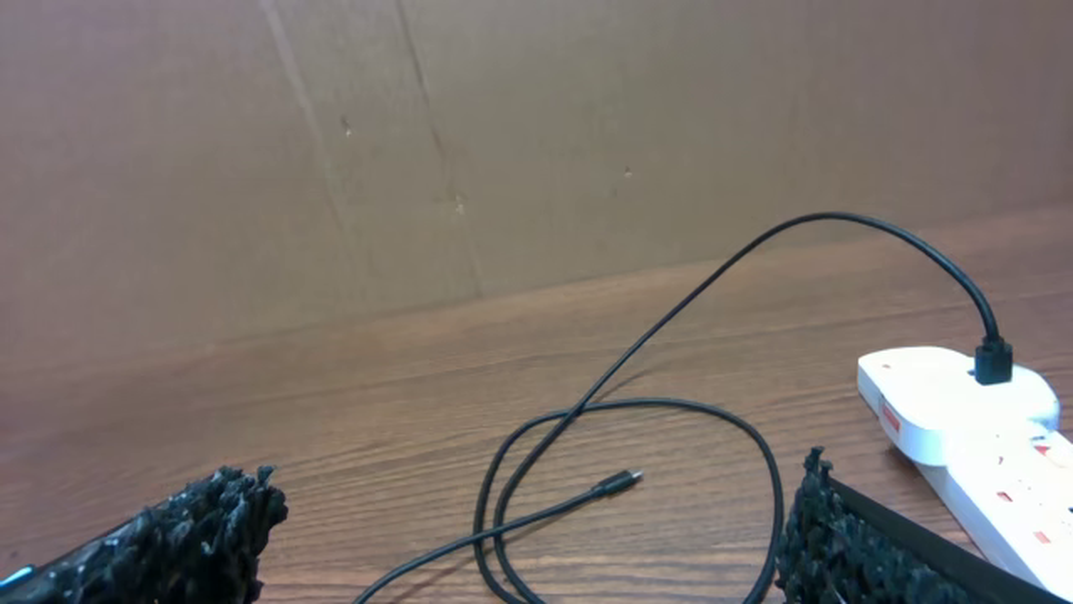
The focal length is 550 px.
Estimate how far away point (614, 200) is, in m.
0.598
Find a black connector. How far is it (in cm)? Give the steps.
Pixel: (993, 371)
Opposite edges: (993, 339), (993, 383)
Span in the image = 383 - 339 = 44 px
Real span ≈ 2.2 cm
Distance from the camera = focal length * real span / span in the image = 550 * 2.2 / 44 = 27.5 cm
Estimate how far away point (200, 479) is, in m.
0.459
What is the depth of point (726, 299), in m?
0.523
